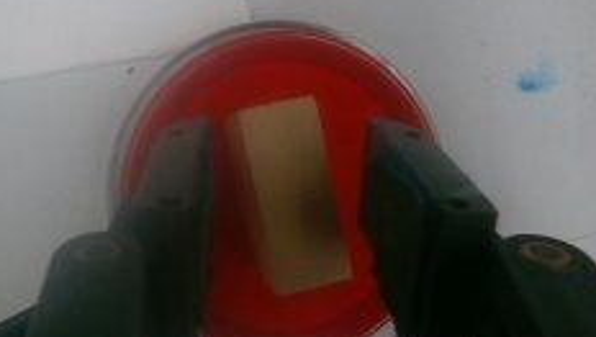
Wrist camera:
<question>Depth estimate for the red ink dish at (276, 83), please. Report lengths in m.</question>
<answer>0.130 metres</answer>
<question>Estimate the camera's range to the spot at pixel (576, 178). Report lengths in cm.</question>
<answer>16.5 centimetres</answer>
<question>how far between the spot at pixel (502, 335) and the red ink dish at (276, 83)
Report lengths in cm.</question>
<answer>7.5 centimetres</answer>
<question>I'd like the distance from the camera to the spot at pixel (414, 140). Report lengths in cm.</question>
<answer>9.8 centimetres</answer>
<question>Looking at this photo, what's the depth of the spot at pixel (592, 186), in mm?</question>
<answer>167 millimetres</answer>
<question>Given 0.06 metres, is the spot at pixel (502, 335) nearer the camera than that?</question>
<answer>No</answer>
